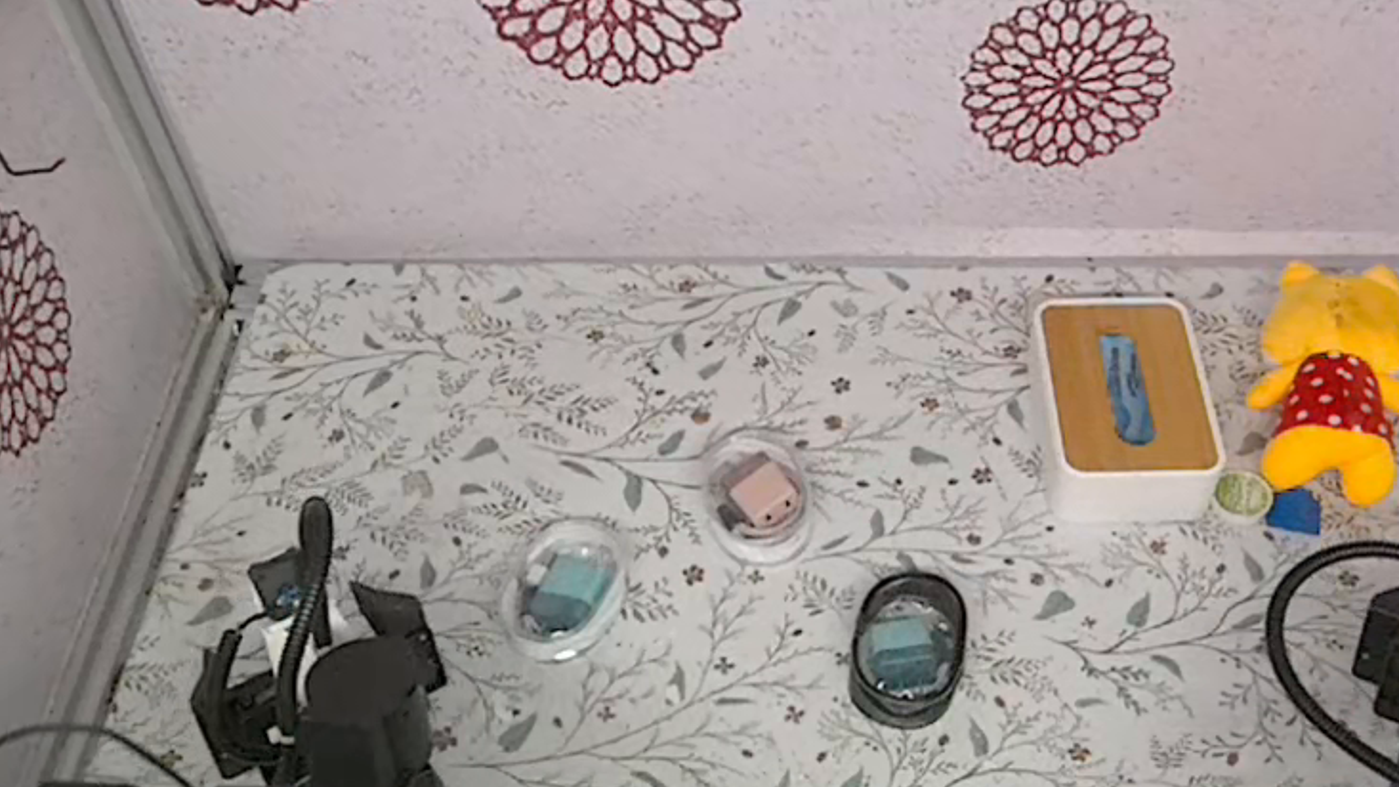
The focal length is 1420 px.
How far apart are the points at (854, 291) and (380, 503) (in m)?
0.427
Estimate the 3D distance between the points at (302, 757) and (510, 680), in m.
0.283
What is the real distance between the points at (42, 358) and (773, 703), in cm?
58.7
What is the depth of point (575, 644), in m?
0.991
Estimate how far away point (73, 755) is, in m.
0.971
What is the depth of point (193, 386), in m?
1.209
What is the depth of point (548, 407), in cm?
114.6
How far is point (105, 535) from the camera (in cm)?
112.1
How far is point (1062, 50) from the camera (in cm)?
112.7
